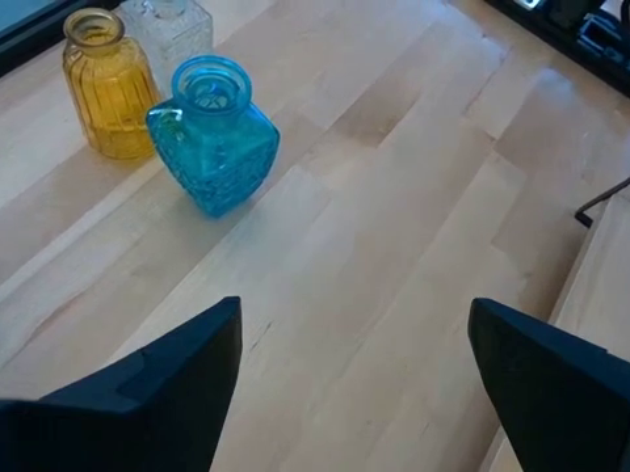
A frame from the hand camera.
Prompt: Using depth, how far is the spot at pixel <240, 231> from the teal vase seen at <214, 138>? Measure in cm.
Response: ~10.4 cm

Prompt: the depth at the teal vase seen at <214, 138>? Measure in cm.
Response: ~26.8 cm

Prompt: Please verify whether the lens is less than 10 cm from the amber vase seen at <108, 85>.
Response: no

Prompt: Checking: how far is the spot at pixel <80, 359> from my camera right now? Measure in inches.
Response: ~11.6 in

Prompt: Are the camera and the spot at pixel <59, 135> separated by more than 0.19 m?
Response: yes

